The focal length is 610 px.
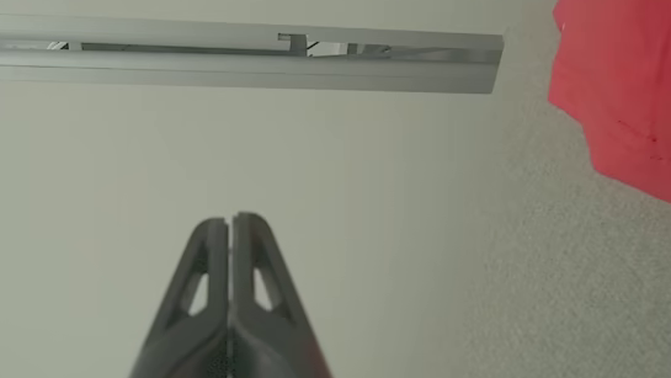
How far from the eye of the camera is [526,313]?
0.358 metres

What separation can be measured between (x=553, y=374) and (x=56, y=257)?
71.5 centimetres

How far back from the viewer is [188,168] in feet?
2.542

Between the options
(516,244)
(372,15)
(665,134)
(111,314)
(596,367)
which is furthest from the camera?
(111,314)

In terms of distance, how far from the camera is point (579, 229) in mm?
311

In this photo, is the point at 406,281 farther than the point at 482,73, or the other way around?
the point at 406,281

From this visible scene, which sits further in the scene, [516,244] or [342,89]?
[342,89]

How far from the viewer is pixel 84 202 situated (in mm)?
785

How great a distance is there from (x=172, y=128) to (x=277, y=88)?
0.471 feet

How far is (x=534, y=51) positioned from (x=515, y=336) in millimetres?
165

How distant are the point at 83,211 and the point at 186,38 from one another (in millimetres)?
288

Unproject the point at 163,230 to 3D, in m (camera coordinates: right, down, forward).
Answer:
(-0.239, 0.059, 0.817)

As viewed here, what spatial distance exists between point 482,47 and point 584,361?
1.665 feet

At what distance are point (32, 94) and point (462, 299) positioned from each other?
56.6 cm

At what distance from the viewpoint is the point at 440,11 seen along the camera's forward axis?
0.712m

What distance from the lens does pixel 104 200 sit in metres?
0.786

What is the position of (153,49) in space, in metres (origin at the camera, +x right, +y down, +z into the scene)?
(-0.221, -0.171, 0.710)

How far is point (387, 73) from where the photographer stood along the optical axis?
2.430 ft

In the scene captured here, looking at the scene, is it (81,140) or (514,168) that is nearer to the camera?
(514,168)

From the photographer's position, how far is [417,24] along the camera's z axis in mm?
716

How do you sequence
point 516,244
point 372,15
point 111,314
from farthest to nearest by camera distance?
point 111,314
point 372,15
point 516,244

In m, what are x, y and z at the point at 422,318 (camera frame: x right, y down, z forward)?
(0.123, 0.186, 0.907)

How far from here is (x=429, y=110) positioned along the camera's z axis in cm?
76.4
